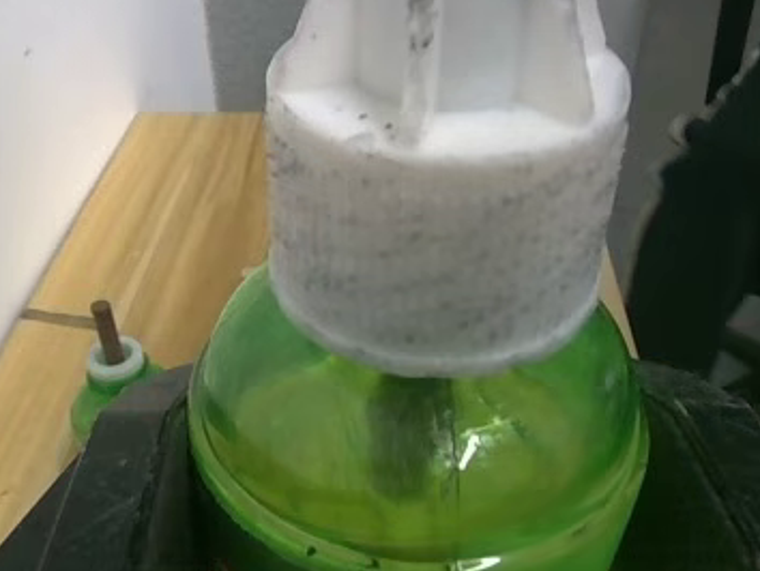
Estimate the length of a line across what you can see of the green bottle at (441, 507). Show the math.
Physical size ≈ 3.5 cm
Opposite edges: (204, 481), (623, 527)
Apparent size = √((623 − 204)² + (527 − 481)²) = 422 px
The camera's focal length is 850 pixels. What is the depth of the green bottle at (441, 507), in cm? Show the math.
Depth = focal length × physical size ÷ apparent size = 850 × 3.5 ÷ 422 = 7.0 cm
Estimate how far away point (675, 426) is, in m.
0.072
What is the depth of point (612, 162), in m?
0.059
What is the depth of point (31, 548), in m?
0.063
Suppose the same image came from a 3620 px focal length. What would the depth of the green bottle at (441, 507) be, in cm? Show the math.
Depth = focal length × physical size ÷ apparent size = 3620 × 3.5 ÷ 422 = 30.0 cm
